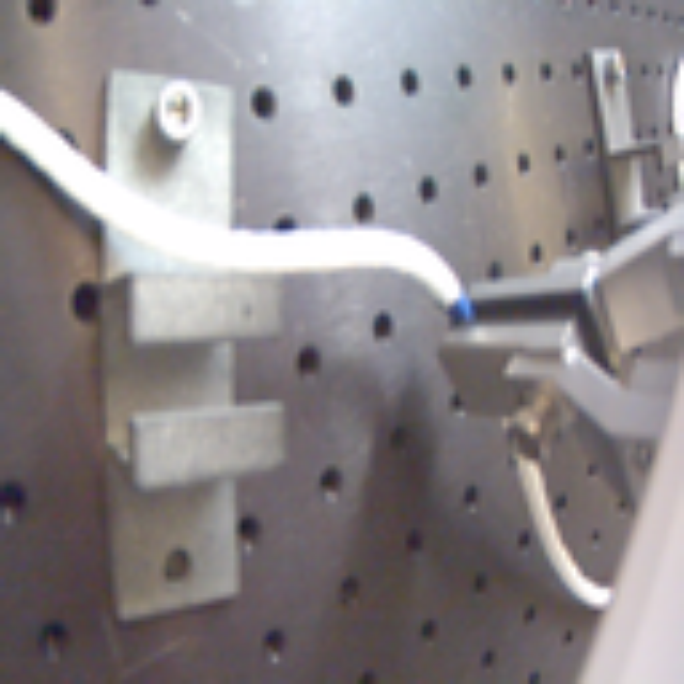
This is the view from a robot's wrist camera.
> How far away does the black perforated table at column 323, row 537 sit from the point where this was shot?
A: 23.7 cm B: 14.2 cm C: 39.6 cm D: 66.2 cm
B
> Please verify whether the lens is less than 20 cm from the grey clip fixture at column 184, row 333.
A: No B: Yes
B
> What's the range from the camera to point column 195, row 542?
A: 23.2 cm B: 11.8 cm
B
> Of point column 451, row 296 and point column 77, row 205, which lies nearer to the camera?
A: point column 451, row 296 B: point column 77, row 205
B
> Tell me the distance from the viewpoint to point column 275, row 130.
A: 13.2 cm B: 7.7 cm C: 4.5 cm D: 2.6 cm
A
> If you measured straight from the black perforated table at column 323, row 537 to point column 77, row 205 with a ruler, what would you get?
A: 13.1 cm B: 31.0 cm C: 20.1 cm D: 8.5 cm
D
